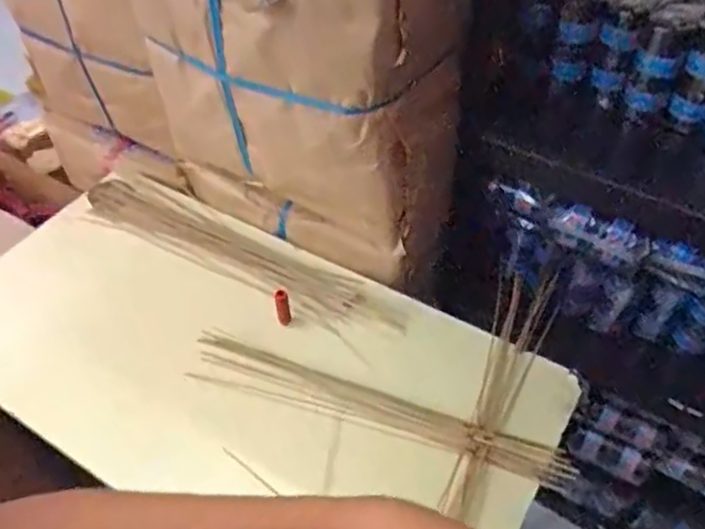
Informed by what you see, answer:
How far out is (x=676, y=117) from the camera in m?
0.780

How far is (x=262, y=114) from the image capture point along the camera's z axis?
0.774 metres

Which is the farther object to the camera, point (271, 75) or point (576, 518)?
point (576, 518)

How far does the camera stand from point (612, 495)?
1205mm

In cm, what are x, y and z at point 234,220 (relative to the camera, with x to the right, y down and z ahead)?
(-18.0, -6.8, 97.9)

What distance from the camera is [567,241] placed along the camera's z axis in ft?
3.043

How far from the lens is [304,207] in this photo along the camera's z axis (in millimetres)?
878

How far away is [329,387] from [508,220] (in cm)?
36.7

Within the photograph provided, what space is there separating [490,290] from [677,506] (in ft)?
1.932

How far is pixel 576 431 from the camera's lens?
3.573ft

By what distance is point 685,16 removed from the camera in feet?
2.392

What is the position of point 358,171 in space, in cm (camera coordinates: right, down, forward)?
(0.7, -10.9, 74.7)

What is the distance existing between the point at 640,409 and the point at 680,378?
84mm

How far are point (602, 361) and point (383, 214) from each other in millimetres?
471

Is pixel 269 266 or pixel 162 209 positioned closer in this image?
pixel 269 266

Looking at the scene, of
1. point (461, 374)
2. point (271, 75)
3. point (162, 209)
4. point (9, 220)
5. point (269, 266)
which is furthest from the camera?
point (9, 220)

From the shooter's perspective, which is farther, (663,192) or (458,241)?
(458,241)

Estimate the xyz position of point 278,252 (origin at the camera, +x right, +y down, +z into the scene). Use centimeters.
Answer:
(-10.9, -1.7, 93.4)

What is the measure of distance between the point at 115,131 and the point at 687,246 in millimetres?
933

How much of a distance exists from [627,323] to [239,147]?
63.1cm

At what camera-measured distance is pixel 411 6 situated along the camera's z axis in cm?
62.4

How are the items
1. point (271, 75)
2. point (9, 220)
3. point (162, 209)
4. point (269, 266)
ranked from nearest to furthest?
point (271, 75) → point (269, 266) → point (162, 209) → point (9, 220)

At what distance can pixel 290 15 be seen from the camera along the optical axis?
0.615 metres
